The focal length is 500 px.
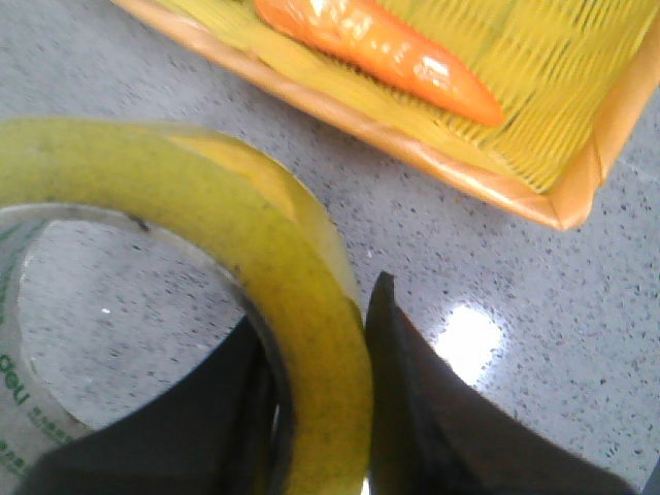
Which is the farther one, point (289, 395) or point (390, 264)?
point (390, 264)

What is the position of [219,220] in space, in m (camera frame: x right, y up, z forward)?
(-0.019, 0.001, 0.087)

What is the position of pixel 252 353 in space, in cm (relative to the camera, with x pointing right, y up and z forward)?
(-1.4, -2.3, 9.0)

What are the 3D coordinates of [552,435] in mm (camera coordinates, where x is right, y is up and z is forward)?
(106, -101, 245)

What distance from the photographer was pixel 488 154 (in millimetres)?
242

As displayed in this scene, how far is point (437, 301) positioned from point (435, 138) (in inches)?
3.40

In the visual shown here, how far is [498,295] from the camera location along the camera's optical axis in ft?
0.846

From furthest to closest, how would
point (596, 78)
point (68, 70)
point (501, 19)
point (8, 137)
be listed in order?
point (68, 70) → point (501, 19) → point (596, 78) → point (8, 137)

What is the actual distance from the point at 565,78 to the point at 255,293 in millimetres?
218

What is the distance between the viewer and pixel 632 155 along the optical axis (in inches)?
10.40

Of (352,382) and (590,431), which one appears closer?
(352,382)

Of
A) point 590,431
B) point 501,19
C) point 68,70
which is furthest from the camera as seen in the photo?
point 68,70

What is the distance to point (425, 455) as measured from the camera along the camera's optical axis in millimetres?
67

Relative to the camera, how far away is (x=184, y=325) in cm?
26.7

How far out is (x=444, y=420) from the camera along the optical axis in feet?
0.231

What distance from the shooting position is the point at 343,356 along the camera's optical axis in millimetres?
94

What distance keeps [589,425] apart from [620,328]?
1.94 inches

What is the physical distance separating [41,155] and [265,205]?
0.122 feet

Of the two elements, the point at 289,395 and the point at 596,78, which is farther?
the point at 596,78

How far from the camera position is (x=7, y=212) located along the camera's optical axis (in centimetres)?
8.6

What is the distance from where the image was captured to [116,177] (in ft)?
0.276

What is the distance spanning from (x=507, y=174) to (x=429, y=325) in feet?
0.302

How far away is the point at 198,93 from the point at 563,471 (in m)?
0.270
